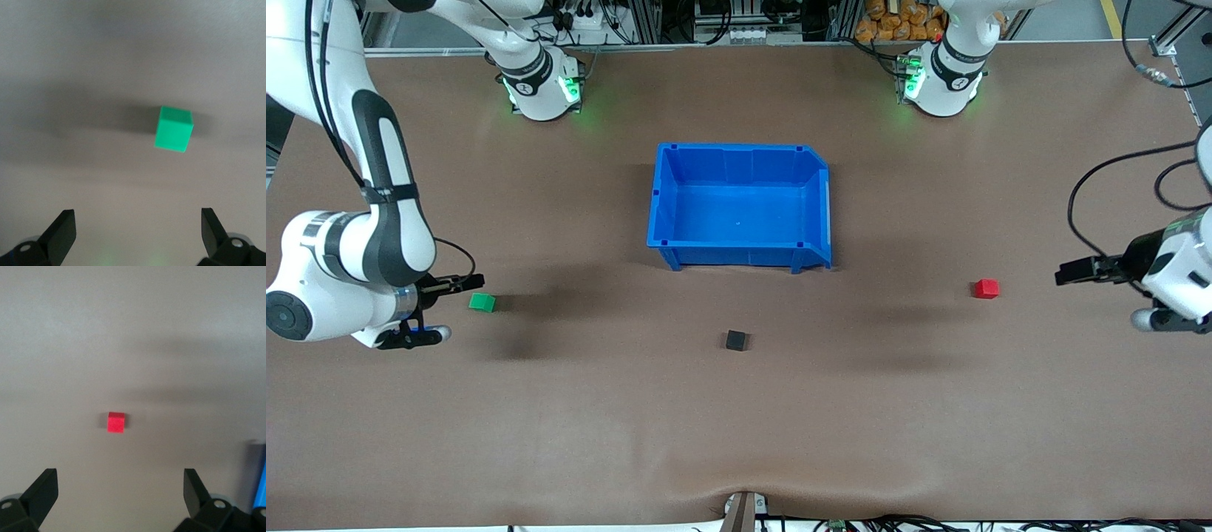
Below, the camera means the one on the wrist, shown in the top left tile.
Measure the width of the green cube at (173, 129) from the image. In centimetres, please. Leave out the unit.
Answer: 3.6
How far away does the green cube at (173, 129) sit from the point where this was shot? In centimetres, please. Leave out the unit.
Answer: 22.9
